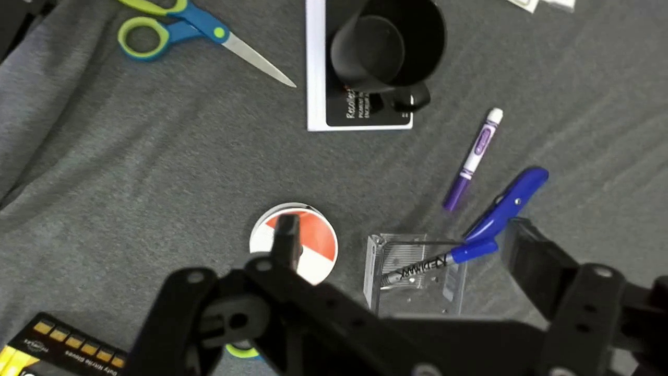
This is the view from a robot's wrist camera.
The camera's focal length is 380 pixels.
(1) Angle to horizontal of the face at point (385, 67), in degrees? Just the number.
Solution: 13
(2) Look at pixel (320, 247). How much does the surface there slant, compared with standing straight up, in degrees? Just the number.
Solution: 90
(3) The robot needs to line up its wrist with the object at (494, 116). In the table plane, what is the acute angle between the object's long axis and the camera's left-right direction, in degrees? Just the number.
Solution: 63
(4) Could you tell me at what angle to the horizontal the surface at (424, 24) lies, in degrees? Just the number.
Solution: 85
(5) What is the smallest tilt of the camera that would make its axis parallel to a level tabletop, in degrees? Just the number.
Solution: 73
